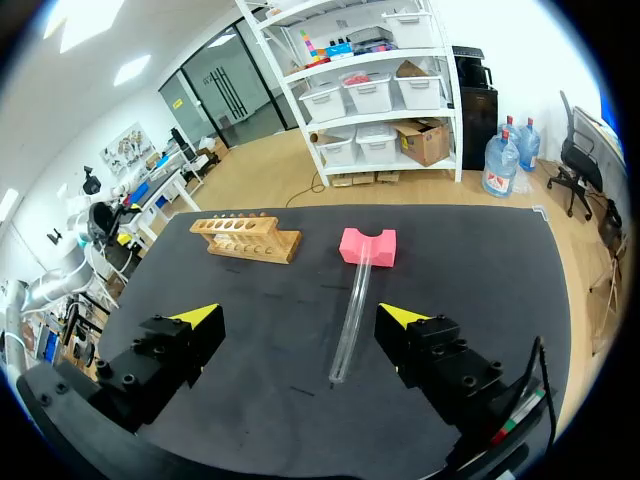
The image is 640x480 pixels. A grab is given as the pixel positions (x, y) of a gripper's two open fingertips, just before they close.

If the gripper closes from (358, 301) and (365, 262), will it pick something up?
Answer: No

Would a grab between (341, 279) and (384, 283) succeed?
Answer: Yes

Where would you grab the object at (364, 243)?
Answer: [[349, 275], [377, 279]]

